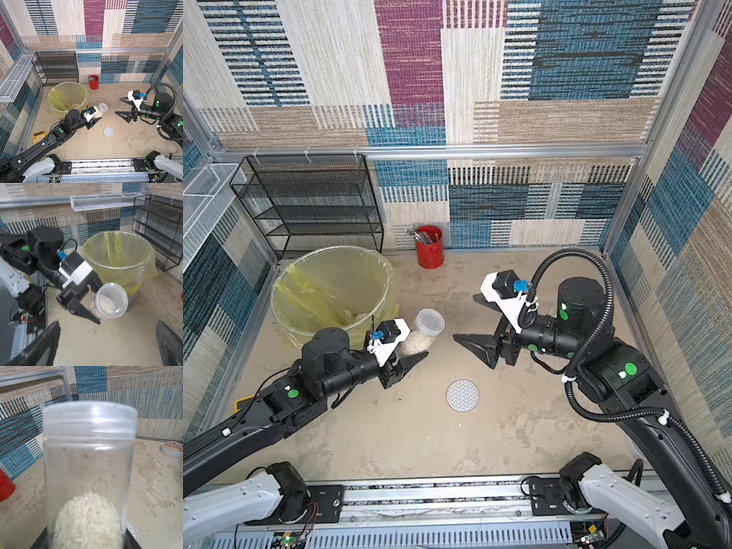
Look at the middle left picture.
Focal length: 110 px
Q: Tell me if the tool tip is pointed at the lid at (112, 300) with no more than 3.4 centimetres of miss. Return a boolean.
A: false
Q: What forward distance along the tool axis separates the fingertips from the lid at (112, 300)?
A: About 8 centimetres.
